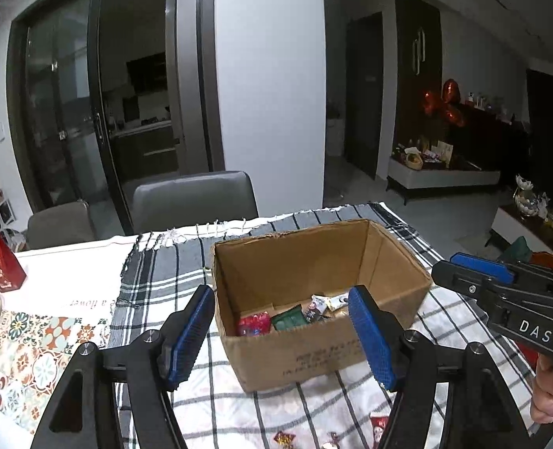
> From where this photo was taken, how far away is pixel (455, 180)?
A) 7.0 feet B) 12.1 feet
A
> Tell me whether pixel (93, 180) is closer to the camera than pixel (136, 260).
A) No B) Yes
A
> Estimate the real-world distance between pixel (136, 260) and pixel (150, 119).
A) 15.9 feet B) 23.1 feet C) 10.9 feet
C
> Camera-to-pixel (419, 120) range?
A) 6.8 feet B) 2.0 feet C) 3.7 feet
A
